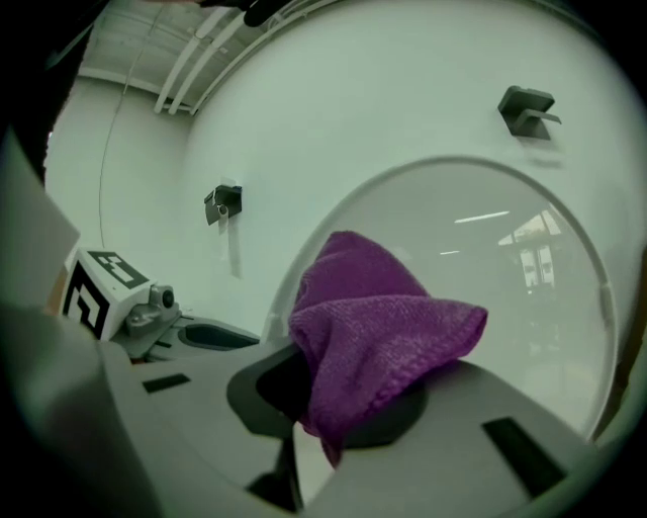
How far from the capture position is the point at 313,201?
1.418 feet

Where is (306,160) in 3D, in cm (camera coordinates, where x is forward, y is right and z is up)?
(43.3, -6.4, 30.9)

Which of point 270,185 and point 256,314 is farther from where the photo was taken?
point 256,314

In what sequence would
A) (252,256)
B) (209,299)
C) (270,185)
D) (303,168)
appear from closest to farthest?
(303,168)
(270,185)
(252,256)
(209,299)

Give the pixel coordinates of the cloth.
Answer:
(373, 334)

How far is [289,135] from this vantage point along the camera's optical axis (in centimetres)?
45.7

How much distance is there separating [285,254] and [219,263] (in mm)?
484

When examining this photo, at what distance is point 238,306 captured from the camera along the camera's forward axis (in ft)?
2.191

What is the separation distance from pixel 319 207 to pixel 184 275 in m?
1.417

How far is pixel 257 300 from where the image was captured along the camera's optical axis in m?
0.593

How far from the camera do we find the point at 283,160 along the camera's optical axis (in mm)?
474

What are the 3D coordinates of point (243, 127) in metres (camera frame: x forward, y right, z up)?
(0.583, -0.429, 0.667)

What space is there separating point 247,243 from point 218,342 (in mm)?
530

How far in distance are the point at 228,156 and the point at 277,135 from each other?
36.4cm

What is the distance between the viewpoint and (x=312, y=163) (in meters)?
0.424

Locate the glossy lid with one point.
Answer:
(496,262)

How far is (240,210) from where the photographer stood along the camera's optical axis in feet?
1.974

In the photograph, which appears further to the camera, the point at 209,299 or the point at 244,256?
the point at 209,299

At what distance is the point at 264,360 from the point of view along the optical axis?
6.2cm
